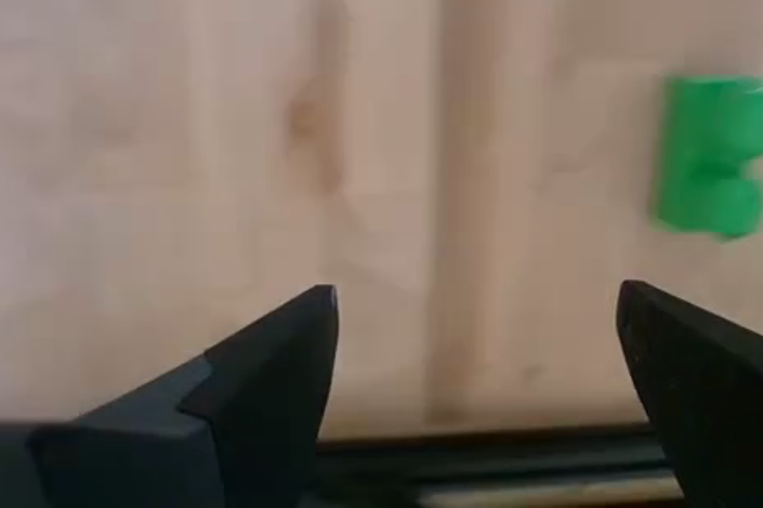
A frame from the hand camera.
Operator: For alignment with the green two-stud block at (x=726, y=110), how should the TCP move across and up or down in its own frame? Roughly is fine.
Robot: 11 cm right, 2 cm up.
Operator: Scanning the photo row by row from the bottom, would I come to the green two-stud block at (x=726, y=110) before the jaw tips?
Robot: No.
